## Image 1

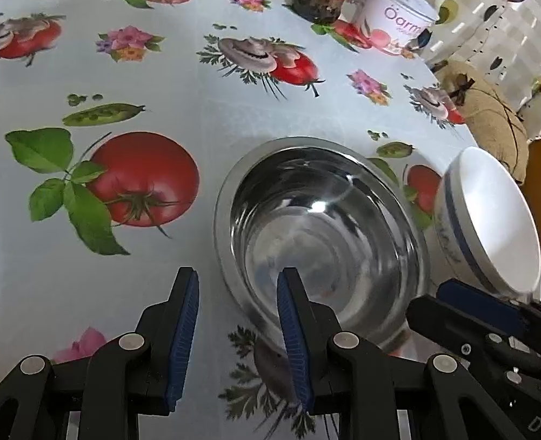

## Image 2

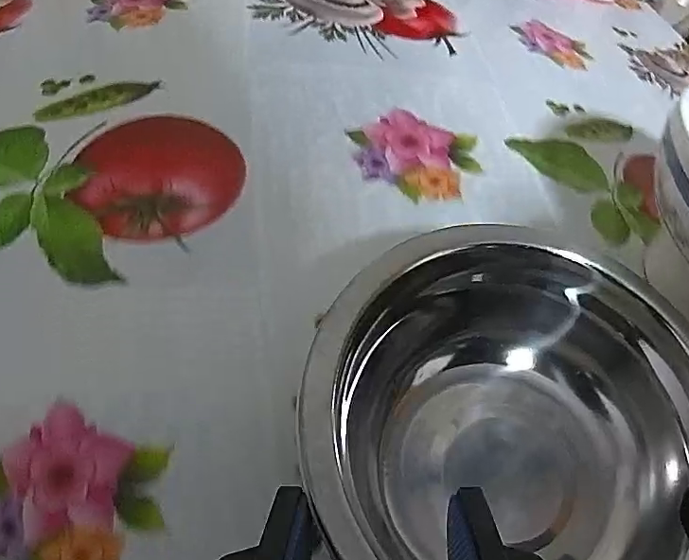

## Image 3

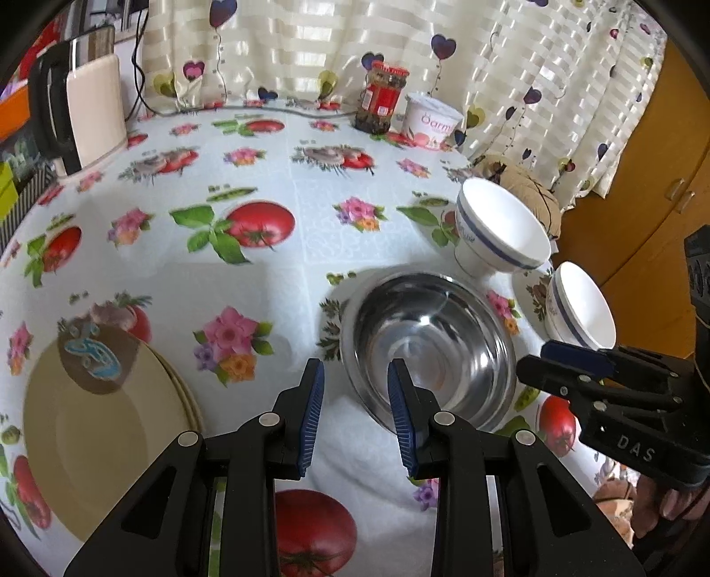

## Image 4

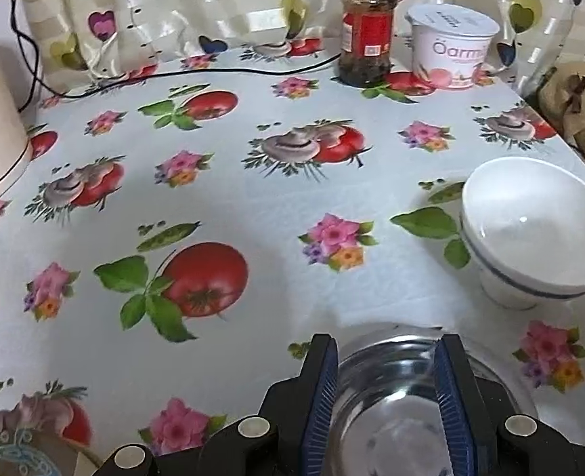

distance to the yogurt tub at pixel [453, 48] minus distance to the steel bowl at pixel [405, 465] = 215 millimeters.
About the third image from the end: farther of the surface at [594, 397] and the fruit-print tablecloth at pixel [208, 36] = The fruit-print tablecloth at pixel [208, 36].
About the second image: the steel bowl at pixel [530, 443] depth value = 161 millimeters.
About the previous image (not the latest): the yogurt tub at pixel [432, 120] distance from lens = 390 millimeters.
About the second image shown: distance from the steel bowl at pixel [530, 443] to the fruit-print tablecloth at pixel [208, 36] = 232 millimeters.
